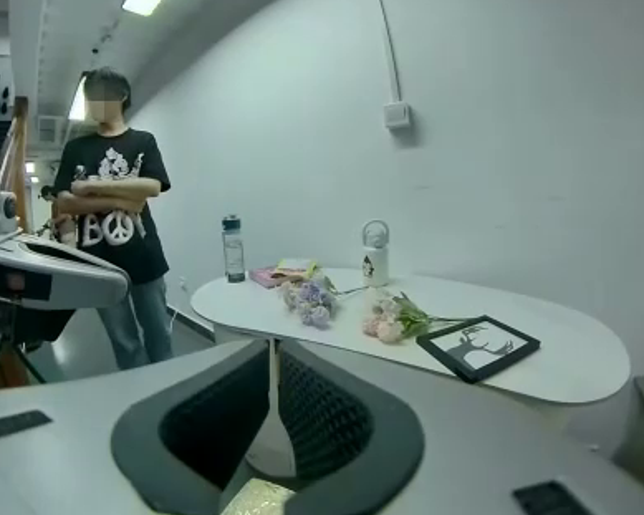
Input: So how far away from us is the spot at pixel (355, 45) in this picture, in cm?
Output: The z-distance from the camera to the spot at pixel (355, 45) is 80.9 centimeters.
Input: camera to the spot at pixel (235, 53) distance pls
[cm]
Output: Seen from the camera, the spot at pixel (235, 53) lies at a depth of 112.2 centimeters.
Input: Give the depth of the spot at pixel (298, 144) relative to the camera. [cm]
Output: The range from the camera to the spot at pixel (298, 144) is 105.4 centimeters.
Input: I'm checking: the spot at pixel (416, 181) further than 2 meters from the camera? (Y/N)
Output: N
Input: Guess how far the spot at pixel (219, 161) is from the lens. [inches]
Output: From where the picture was taken, the spot at pixel (219, 161) is about 53.9 inches away.
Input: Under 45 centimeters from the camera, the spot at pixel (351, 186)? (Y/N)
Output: N
